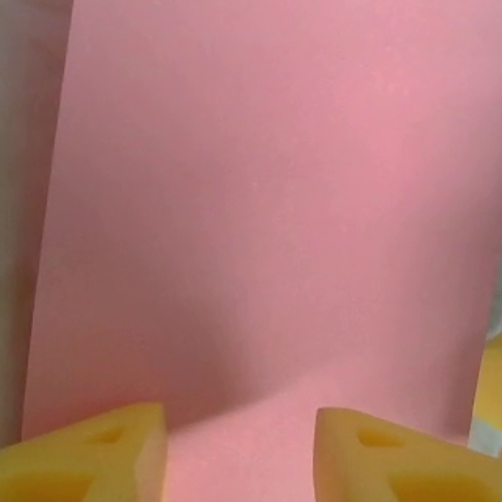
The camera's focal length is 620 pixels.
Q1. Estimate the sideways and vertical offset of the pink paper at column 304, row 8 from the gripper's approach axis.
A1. right: 0.4 inches; up: 2.3 inches

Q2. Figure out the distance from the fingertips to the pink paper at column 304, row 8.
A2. ~2.7 inches

